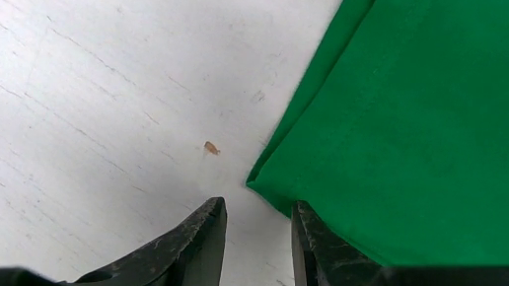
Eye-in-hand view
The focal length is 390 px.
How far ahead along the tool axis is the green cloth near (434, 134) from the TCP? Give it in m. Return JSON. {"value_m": 0.024}
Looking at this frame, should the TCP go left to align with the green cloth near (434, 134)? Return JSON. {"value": false}
